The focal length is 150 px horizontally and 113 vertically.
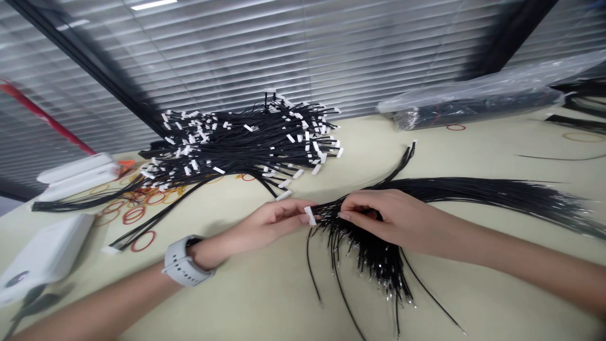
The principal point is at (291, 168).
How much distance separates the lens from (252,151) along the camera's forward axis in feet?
1.206

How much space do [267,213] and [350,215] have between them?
9.9 centimetres

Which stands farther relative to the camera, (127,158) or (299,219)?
(127,158)

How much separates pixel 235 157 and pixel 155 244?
0.811 ft

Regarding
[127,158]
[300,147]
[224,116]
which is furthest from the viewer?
[127,158]

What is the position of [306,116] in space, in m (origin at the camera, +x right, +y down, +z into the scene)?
(0.043, -0.197, 0.421)

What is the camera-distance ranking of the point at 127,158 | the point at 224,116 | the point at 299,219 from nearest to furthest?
1. the point at 299,219
2. the point at 224,116
3. the point at 127,158

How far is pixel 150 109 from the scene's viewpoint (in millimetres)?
465

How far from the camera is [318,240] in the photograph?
0.198m

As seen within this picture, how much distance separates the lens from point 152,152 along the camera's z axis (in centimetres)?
47.8

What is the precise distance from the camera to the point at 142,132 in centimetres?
57.3

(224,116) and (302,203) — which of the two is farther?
(224,116)

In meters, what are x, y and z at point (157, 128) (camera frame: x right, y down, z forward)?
(-0.459, -0.184, 0.510)

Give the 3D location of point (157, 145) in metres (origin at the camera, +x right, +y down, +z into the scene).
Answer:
(-0.466, -0.112, 0.520)

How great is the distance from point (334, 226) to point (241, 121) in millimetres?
397

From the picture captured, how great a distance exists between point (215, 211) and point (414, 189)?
32.9 cm

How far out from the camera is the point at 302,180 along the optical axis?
298 millimetres

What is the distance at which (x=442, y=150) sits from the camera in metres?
0.326

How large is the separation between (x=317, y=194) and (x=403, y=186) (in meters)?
0.133

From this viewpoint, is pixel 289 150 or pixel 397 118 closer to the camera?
pixel 289 150

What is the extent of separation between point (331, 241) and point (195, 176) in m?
0.340

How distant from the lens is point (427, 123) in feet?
1.194

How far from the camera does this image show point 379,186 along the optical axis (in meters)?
0.236
